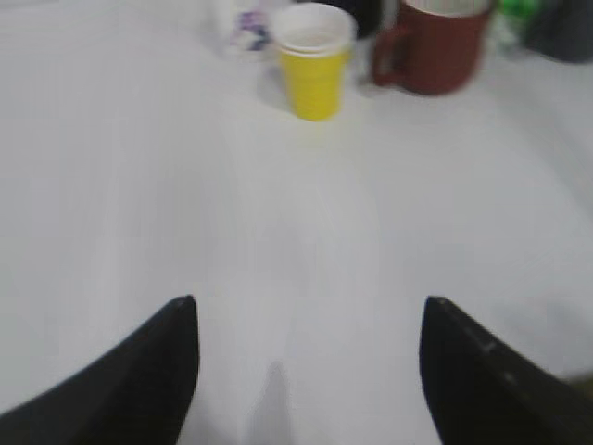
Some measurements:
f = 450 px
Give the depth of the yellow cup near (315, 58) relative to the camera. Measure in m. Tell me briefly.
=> The distance from the camera to the yellow cup near (315, 58) is 0.37 m.
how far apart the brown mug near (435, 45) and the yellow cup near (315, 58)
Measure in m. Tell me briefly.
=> Straight-line distance, the brown mug near (435, 45) to the yellow cup near (315, 58): 0.12 m.
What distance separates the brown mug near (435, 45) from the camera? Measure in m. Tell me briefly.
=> Measured from the camera, the brown mug near (435, 45) is 0.41 m away.
